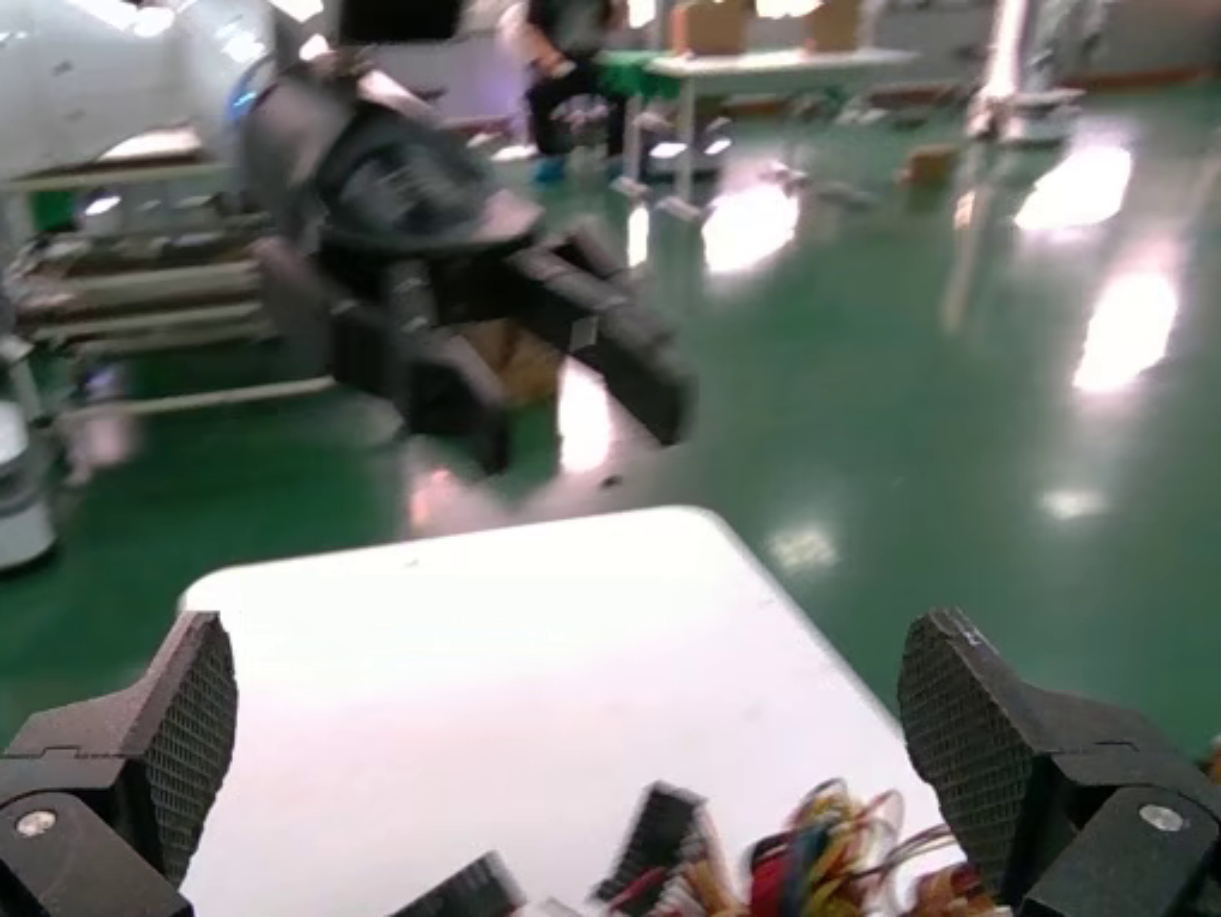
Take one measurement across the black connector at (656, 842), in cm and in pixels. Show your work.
True span: about 5.2 cm
Edges: (618, 912), (685, 790)
Span in pixels = sqrt((685 - 618)^2 + (912 - 790)^2) = 139 px
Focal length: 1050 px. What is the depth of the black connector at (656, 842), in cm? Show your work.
Depth = focal length * true span / span in pixels = 1050 * 5.2 / 139 = 39.3 cm
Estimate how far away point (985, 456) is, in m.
2.831
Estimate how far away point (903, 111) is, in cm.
666.2
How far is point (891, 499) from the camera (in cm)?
264.6
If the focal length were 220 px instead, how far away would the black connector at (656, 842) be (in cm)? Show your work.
Depth = focal length * true span / span in pixels = 220 * 5.2 / 139 = 8.2 cm
